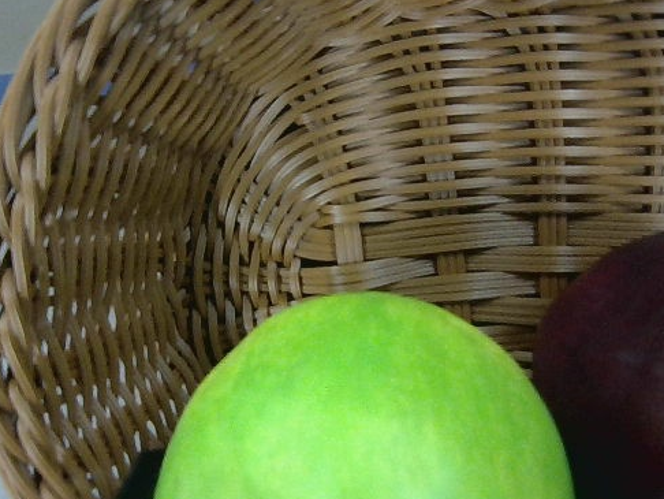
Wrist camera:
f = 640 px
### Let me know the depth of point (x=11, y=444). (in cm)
14.7 cm

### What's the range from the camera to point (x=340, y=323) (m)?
0.132 m

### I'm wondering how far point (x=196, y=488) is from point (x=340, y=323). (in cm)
4.2 cm

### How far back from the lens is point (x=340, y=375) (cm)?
12.1 cm

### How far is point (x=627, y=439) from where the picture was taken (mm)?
139 mm

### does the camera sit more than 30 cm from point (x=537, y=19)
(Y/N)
N

